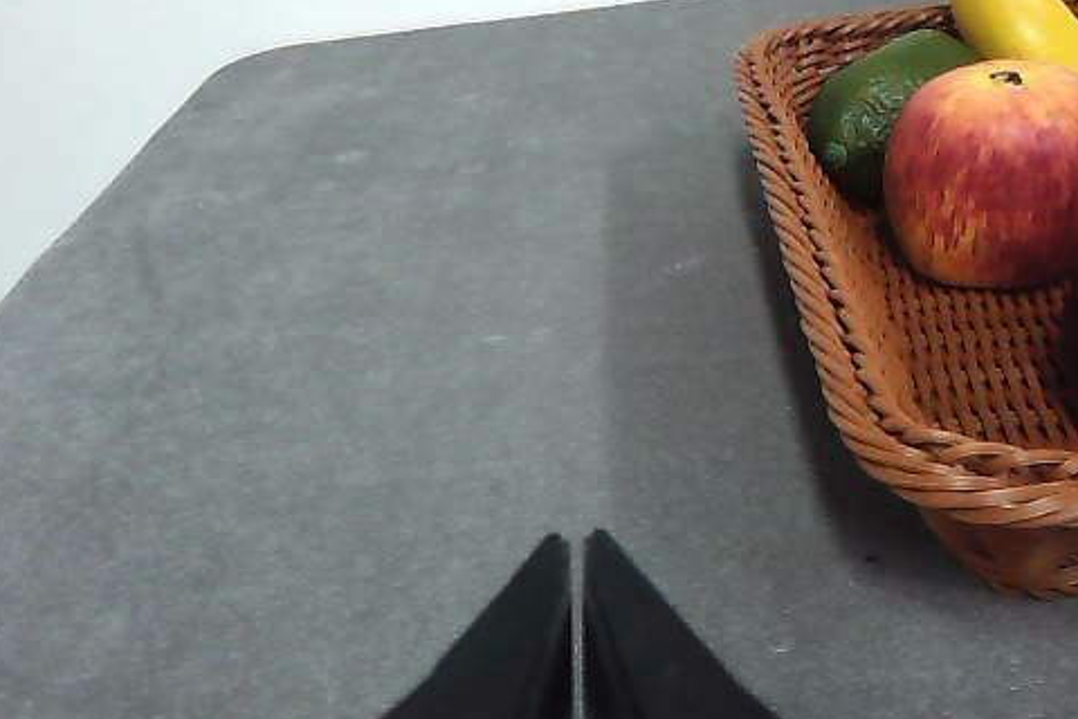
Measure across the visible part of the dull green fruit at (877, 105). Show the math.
Actual size ≈ 6.9 cm
Edge pixels: (833, 174), (926, 30)
Apparent size = √((926 - 833)² + (174 - 30)²) = 171 px
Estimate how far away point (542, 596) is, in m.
0.10
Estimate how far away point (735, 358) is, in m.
0.35
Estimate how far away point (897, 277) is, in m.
0.35
